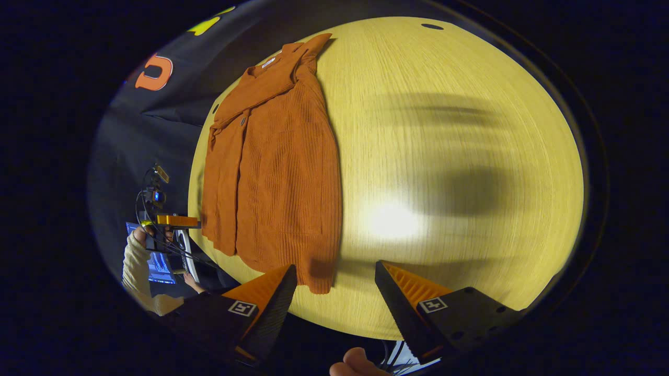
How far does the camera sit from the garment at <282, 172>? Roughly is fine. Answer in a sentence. That's 21cm.
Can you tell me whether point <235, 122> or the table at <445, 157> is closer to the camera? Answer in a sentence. The table at <445, 157> is the nearer one.
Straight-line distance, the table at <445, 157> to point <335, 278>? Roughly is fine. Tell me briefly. Roughly 17cm in a straight line.
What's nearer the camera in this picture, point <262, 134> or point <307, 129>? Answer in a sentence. Point <307, 129> is in front.
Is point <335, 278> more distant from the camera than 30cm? no
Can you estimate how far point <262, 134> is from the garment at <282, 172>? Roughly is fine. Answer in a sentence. My estimate is 10cm.
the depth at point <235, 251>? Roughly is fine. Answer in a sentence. I'd say 26cm.
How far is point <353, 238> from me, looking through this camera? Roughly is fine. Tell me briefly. Close to 16cm.
